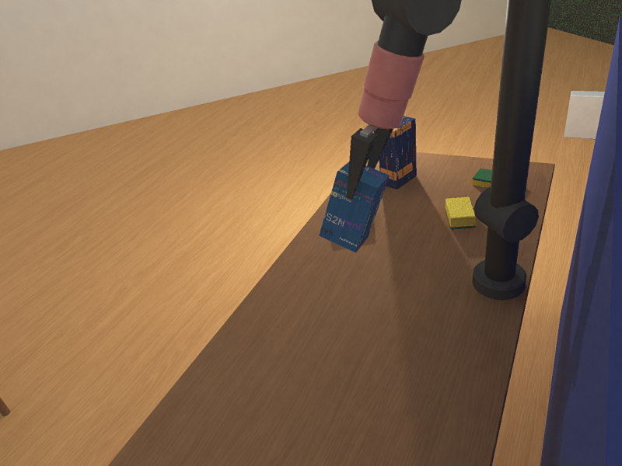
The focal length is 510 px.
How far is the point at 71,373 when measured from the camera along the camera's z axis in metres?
1.94

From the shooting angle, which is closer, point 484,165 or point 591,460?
point 591,460

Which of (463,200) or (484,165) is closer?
(463,200)

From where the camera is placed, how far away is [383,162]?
152.0 centimetres

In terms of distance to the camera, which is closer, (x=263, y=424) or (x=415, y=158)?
(x=263, y=424)

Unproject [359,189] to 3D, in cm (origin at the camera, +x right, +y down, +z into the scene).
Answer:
(8.0, -7.1, 83.4)

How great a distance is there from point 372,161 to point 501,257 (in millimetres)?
388

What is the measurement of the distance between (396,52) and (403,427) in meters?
0.62

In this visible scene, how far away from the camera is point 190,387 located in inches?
40.02

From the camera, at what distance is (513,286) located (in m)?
1.08

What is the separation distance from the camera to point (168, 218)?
9.185 feet

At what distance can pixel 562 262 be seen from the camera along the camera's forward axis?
2082 mm

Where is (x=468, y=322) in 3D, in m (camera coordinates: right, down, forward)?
(0.329, 0.188, 1.059)

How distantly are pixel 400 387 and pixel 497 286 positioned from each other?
0.32 metres

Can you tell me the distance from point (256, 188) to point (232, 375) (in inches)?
78.97

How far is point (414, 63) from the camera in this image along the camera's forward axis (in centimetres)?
70.2

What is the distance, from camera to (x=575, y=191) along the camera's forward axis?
97.99 inches

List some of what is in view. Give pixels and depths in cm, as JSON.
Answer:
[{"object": "sponge", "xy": [460, 213], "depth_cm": 132.5}, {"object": "box", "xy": [400, 154], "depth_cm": 148.9}]
